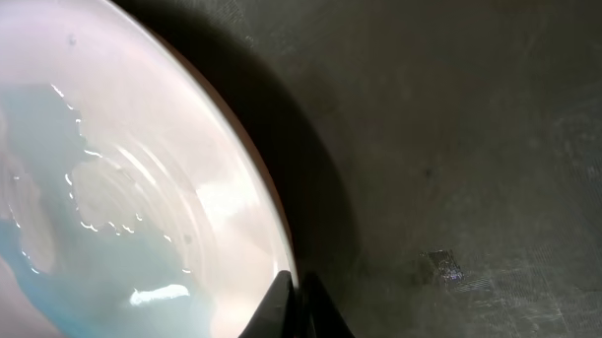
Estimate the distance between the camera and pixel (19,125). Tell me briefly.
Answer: About 11.5 centimeters from the camera.
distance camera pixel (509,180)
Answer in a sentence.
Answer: I'd say 8.0 centimeters.
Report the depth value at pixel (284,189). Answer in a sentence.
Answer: It's roughly 9.8 centimeters from the lens.
